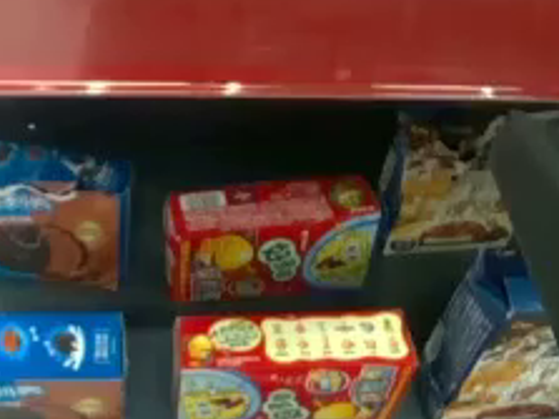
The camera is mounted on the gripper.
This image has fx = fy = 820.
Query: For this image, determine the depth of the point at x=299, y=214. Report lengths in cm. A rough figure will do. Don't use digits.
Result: Fifty-seven centimetres.
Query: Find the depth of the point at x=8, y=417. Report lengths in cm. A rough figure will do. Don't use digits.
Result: Forty-nine centimetres.
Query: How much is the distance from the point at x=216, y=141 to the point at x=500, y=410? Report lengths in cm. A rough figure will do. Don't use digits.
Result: Twenty-seven centimetres.
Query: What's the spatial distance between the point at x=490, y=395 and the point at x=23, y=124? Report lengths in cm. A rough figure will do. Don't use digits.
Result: Thirty-seven centimetres.
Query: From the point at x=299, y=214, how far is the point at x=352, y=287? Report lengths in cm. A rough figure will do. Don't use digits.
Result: Nine centimetres.
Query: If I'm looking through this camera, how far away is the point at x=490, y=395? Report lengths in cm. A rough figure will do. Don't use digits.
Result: Fifty-five centimetres.
